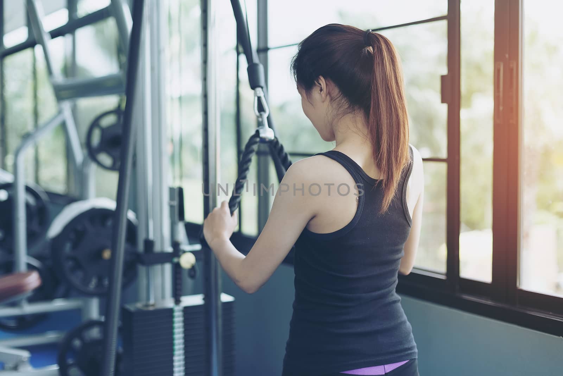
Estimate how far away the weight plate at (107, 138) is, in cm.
282.4
